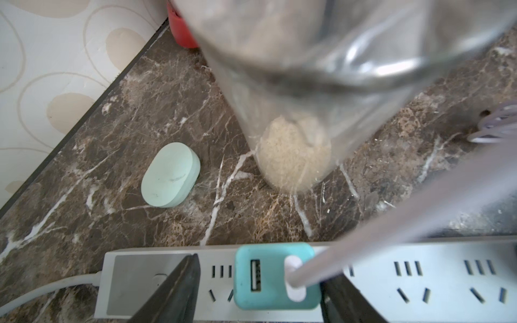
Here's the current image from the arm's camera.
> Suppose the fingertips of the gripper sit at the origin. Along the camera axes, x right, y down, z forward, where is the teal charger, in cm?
(0.9, 0.0, -1.1)
